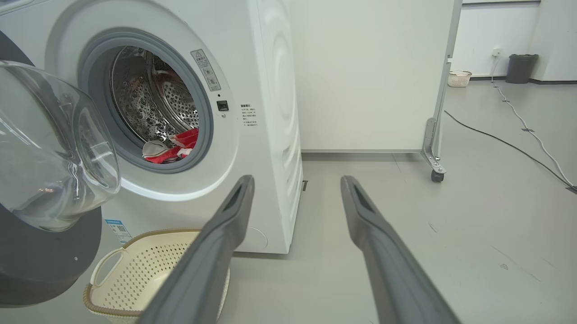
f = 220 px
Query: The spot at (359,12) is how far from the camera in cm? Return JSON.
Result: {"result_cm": 76.9}
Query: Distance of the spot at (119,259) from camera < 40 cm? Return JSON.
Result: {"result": false}
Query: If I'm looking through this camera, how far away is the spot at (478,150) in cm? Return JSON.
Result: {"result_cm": 111.0}
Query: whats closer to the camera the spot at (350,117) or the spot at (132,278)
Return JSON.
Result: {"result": "spot at (132,278)"}
